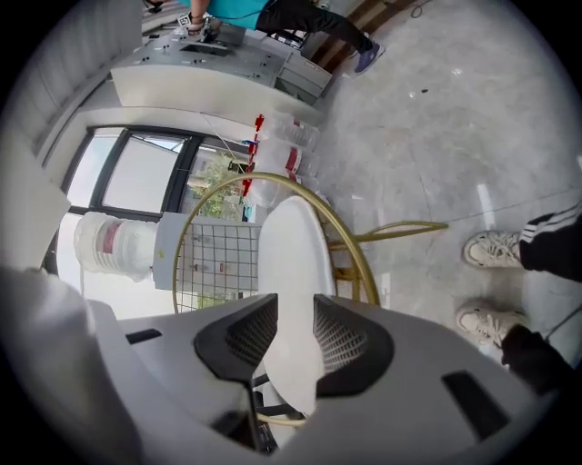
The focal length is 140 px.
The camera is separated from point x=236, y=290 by 375 mm.
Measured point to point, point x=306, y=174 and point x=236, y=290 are 858 mm apart.
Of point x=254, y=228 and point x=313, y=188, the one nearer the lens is point x=254, y=228.
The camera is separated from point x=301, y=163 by 938 mm.
